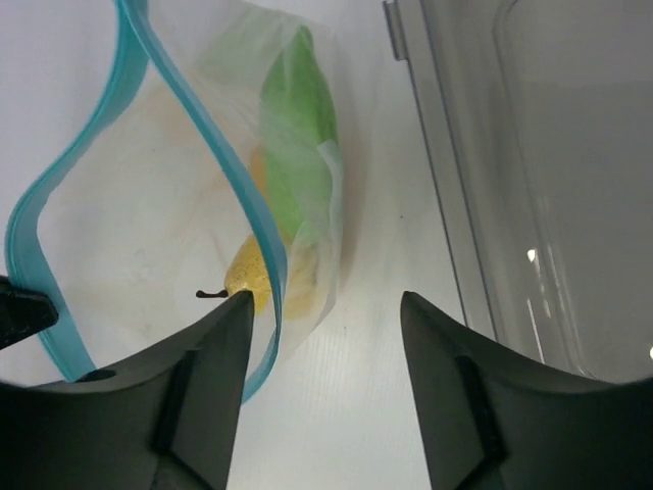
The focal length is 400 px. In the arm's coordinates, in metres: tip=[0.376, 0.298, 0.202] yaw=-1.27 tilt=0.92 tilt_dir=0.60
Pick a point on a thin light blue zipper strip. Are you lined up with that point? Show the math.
Thin light blue zipper strip: at (28, 267)
Where the gripper would land if it went straight down: (414, 271)
Error right in the image ≈ -0.102 m
Error up in the image ≈ 0.014 m
Image right, in the arm's axes = (cos(yaw), sin(yaw)) = (cos(-1.27), sin(-1.27)) = (0.296, -0.955)
Image up, in the arm's axes = (-sin(yaw), cos(yaw)) = (0.955, 0.296)
Move = error right * image right + error up * image up = -0.102 * (0.296, -0.955) + 0.014 * (0.955, 0.296) = (-0.017, 0.102) m
Goal = tip + move = (0.376, 0.298) + (-0.017, 0.102) = (0.359, 0.400) m
Length of the move = sqrt((-0.017)^2 + 0.102^2) = 0.103 m
Lined up (within 0.02 m)? 0.103 >= 0.02, so no
